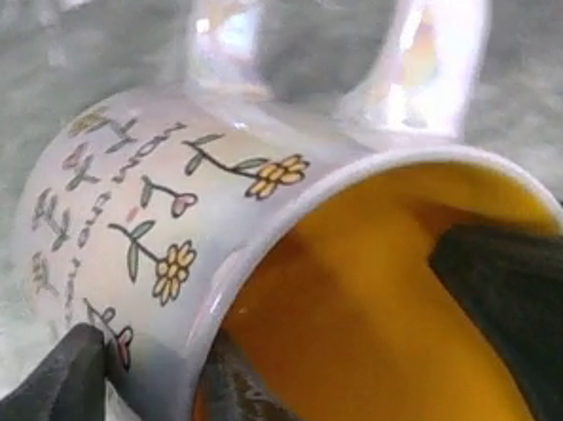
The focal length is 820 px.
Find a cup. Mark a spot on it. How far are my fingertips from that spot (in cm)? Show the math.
Where the fingertips would meet: at (155, 338), depth ≈ 14.9 cm
Cup: at (239, 213), depth ≈ 12.5 cm
Ahead = object depth - fingertip depth = 12.5 - 14.9 = -2.4 cm
Right of the fingertips ≈ 1.4 cm
Down from the fingertips ≈ -2.2 cm
Straight-line distance = √(ahead² + right² + down²) = √((-2.4)² + 1.4² + (-2.2)²) = 3.5 cm
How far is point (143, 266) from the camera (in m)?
0.14
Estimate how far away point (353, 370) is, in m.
0.18
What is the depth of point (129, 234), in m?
0.14
